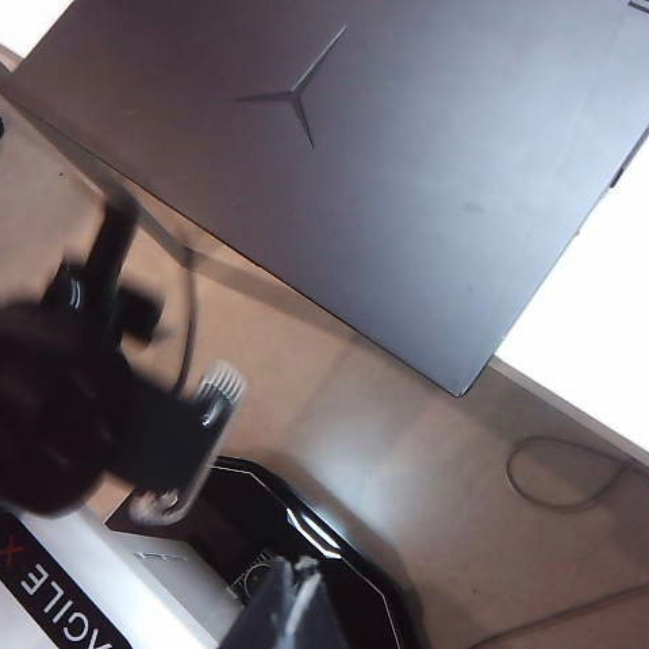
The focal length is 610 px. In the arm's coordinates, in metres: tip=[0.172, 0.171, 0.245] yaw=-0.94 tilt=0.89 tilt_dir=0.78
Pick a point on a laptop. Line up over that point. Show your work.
Laptop: pixel (407, 156)
Going straight down, the gripper lands at: (448, 534)
Offset right in the picture ≈ 0.003 m
Offset up in the picture ≈ 0.199 m
Picture right, in the arm's axes = (cos(yaw), sin(yaw)) = (cos(-0.94), sin(-0.94)) = (0.590, -0.808)
Picture up, in the arm's axes = (-sin(yaw), cos(yaw)) = (0.808, 0.590)
Move = offset right * picture right + offset up * picture up = 0.003 * (0.590, -0.808) + 0.199 * (0.808, 0.590) = (0.163, 0.115) m
Goal = tip + move = (0.172, 0.171) + (0.163, 0.115) = (0.335, 0.286) m
Distance to move = sqrt(0.163^2 + 0.115^2) = 0.199 m
Lined up already (within 0.02 m)? 0.199 >= 0.02, so no
